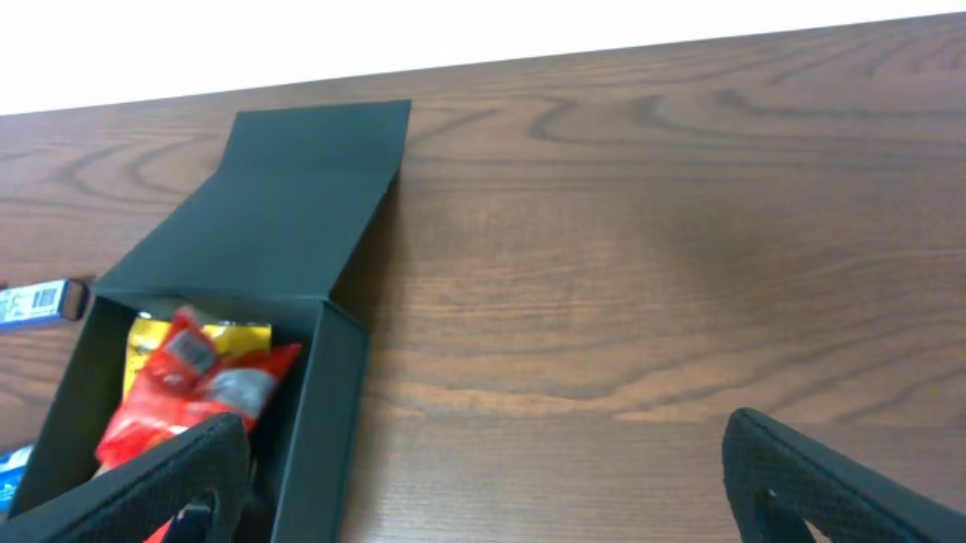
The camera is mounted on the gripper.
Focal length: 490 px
Would lining up on the lid at (260, 236) mean heading right? Return a boolean.
False

How far would my fingertips travel in a straight line to get to the yellow plastic packet at (239, 338) (cm)?
Approx. 36.5 centimeters.

What's the approach-axis offset to the lid at (260, 236) from the fingertips (cm)?
Approx. 29.8 centimeters.

